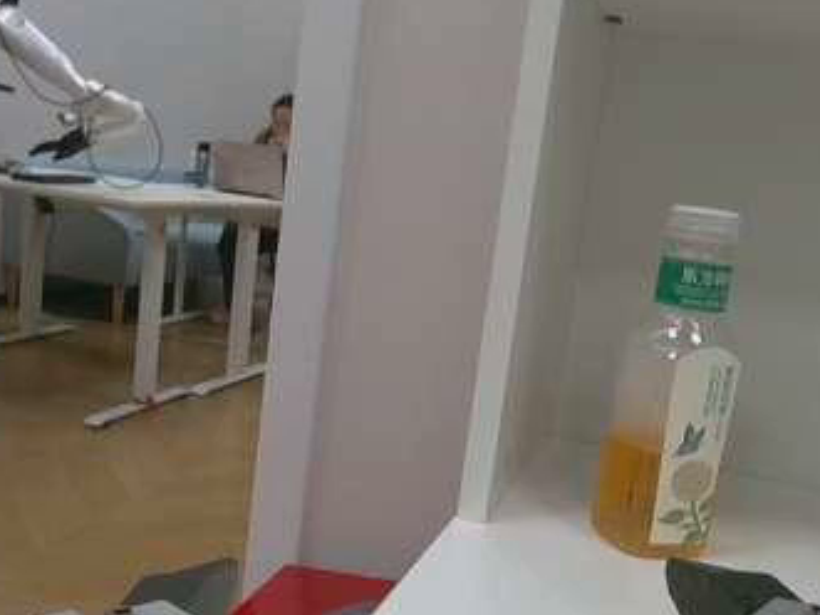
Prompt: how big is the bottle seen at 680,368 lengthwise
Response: I'd guess 0.20 m.

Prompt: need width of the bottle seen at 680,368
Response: I'd put it at 0.06 m.

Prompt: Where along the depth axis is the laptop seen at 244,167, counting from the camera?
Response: 4.43 m, roughly.

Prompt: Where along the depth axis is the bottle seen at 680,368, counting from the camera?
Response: Close to 0.54 m.

